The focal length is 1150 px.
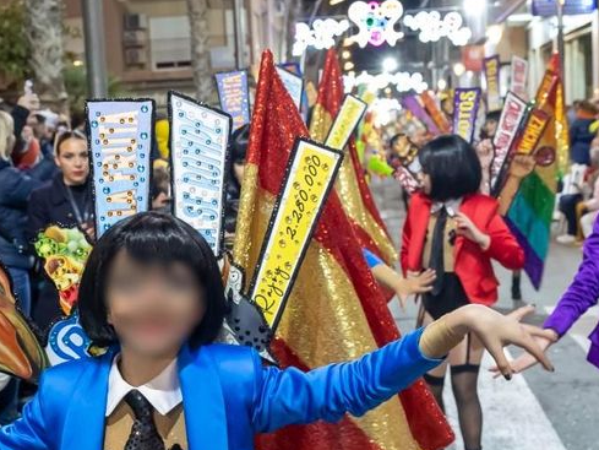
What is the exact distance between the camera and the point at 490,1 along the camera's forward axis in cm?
5229

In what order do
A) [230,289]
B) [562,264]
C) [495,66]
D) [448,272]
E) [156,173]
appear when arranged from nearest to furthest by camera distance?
1. [230,289]
2. [448,272]
3. [156,173]
4. [562,264]
5. [495,66]

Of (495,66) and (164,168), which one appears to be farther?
(495,66)

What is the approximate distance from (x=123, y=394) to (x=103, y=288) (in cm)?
23

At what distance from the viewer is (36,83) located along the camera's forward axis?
558 inches

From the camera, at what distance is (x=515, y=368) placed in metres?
3.03

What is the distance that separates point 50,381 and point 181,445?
0.33 metres

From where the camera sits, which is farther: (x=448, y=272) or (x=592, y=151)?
(x=592, y=151)

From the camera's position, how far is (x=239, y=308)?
2999mm

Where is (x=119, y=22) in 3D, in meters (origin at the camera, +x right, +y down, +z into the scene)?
(-6.24, -6.95, 40.33)

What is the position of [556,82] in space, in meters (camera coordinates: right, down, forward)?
(2.11, -1.16, 9.67)

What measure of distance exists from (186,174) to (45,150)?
30.5ft

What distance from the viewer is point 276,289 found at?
3332mm

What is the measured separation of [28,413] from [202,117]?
1.16 metres

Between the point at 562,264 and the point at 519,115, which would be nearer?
the point at 519,115

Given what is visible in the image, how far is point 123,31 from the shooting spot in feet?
133

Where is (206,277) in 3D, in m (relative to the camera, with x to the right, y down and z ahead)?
(-0.20, 0.11, 2.44)

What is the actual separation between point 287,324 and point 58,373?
122cm

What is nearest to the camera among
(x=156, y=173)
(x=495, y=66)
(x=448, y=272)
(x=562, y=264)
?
(x=448, y=272)

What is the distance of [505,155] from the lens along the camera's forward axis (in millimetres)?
8469

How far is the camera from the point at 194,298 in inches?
94.9

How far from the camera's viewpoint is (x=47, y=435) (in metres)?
2.49

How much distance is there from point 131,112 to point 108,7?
37488 mm
